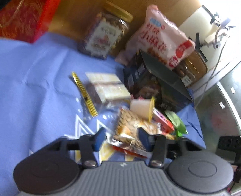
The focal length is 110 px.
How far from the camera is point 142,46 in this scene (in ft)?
1.011

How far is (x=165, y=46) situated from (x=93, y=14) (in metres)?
0.244

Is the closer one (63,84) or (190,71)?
(63,84)

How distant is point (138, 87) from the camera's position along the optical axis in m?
0.247

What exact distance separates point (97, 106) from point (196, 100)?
2.078 ft

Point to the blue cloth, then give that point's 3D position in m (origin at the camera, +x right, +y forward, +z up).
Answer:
[37, 84], at (-0.131, 0.133, 0.029)

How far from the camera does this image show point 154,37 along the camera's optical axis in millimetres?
286

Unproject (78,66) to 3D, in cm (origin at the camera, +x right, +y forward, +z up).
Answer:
(-9.6, 21.8, 8.0)

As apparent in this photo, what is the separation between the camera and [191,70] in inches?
14.69

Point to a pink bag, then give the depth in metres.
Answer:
(160,39), 0.287 metres

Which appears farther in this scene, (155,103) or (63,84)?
(155,103)

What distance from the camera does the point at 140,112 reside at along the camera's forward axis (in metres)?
0.212

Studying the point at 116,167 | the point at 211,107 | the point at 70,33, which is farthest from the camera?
the point at 211,107

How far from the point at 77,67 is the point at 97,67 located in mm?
62

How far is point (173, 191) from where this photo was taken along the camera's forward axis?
37 mm

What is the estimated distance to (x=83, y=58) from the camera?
0.248 meters

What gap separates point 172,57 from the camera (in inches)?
13.07

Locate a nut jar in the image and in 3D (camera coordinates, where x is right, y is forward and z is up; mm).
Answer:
(105,34), at (-43, 234, 167)

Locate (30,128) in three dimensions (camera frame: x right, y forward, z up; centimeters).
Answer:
(-11.5, 10.0, -3.1)

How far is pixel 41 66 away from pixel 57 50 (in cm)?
7.3
